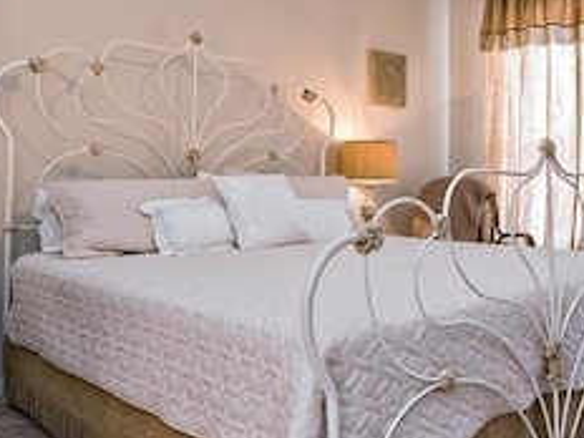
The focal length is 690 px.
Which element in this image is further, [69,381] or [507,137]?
[507,137]

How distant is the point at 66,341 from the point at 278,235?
1098 millimetres

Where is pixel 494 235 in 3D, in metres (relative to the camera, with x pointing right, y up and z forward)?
(1.31, -0.10, 4.47)

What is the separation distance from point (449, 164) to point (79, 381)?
3.66 meters

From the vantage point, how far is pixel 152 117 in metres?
3.68

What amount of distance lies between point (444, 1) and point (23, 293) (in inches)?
153

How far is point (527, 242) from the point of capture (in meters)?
3.50

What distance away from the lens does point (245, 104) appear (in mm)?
4082

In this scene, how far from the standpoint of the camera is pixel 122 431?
2185 millimetres

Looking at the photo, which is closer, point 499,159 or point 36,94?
point 36,94

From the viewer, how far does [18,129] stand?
3228 millimetres

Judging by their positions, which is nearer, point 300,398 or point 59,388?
point 300,398

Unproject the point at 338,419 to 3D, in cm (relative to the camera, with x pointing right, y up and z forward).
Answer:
(10, -42, 147)

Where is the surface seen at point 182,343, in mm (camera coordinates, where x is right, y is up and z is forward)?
(-291, -329, 1877)

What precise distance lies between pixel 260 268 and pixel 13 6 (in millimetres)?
1764

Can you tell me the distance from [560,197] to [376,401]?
358 cm

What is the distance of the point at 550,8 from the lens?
4.56 m

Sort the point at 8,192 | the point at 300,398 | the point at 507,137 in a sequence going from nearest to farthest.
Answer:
the point at 300,398
the point at 8,192
the point at 507,137

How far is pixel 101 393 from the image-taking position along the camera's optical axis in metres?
2.32

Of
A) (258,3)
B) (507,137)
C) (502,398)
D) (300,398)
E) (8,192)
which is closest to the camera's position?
(300,398)

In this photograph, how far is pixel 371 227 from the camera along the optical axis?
1507mm

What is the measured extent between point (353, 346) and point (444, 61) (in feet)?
13.8

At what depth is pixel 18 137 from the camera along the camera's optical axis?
3.23m
